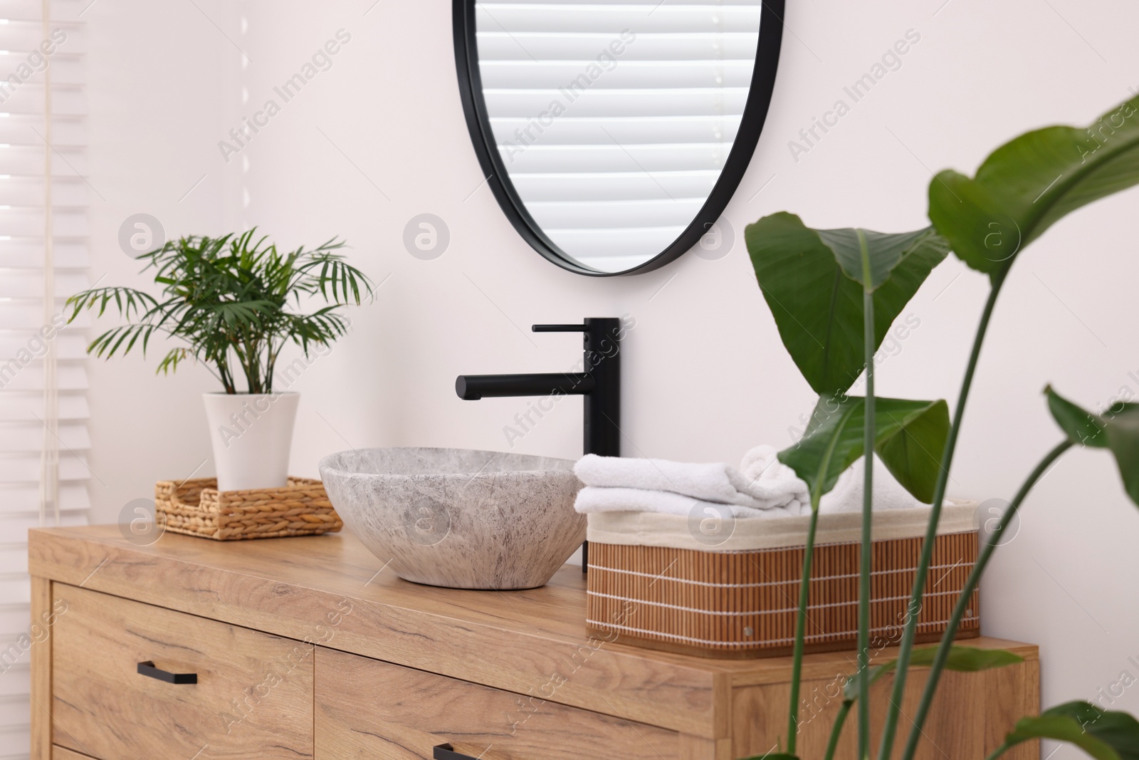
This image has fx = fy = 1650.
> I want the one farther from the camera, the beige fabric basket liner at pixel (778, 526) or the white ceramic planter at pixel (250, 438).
The white ceramic planter
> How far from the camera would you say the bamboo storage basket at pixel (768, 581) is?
~4.5 feet
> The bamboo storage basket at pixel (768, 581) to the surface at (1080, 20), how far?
~1.9 feet
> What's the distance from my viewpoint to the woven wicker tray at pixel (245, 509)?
~6.8 feet
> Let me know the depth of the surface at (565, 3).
~6.4 feet
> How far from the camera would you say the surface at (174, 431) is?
~8.3 feet
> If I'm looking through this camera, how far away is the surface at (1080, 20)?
~4.8 feet
